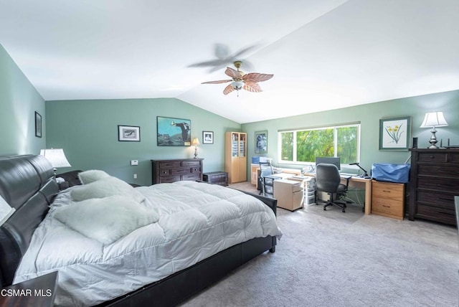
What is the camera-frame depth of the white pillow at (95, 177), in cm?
235.0
